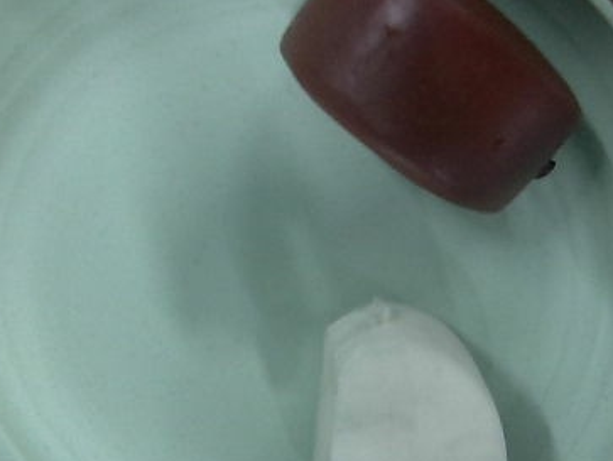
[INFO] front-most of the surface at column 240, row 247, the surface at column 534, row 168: the surface at column 534, row 168
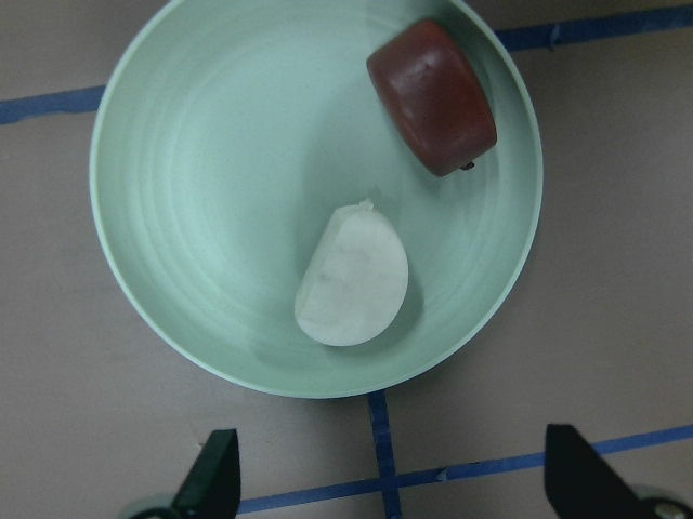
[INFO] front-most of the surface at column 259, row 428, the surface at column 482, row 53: the surface at column 482, row 53
